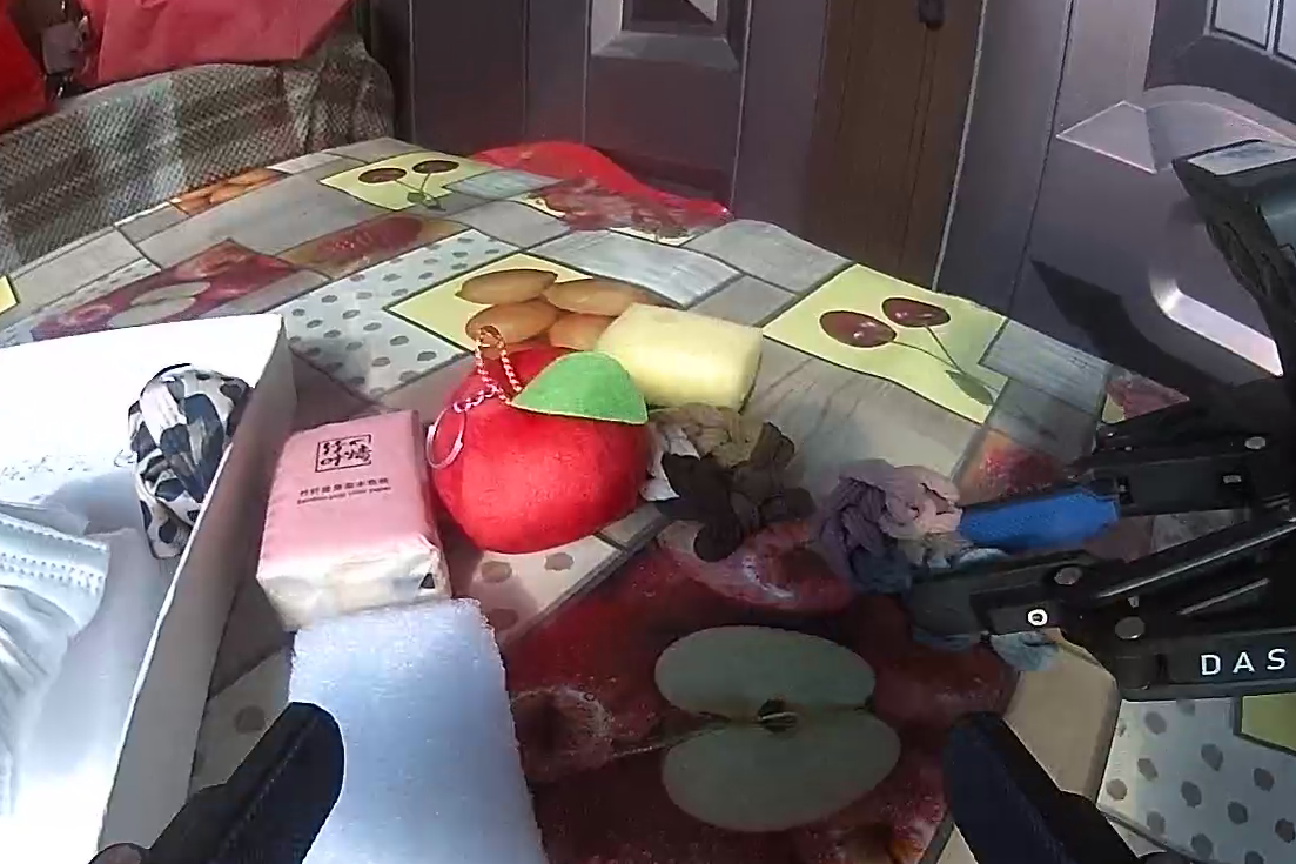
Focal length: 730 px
Prompt: Does the pink tissue pack sit sideways between the yellow sponge and the image's left edge?
Response: yes

Prompt: Suppose the photo is turned upside down. Does the red plush apple end up nearer the top than the white foam block seen at [404, 774]?
Response: no

Prompt: Which way, left or right, should the view swing so the shot moves off the yellow sponge and onto the white foam block seen at [404, 774]?
Response: left

Prompt: Which of the white foam block seen at [404, 774] or the red plush apple has the larger y coordinate if y increases downward in the image?
Response: the white foam block

Prompt: For someone standing behind the camera and looking the same way, is the white foam block seen at [404, 774] to their right or left?
Response: left

Prompt: Someone sees this photo directly on a screen. Which half, left or right, should they look at to find the pink tissue pack?
Response: left

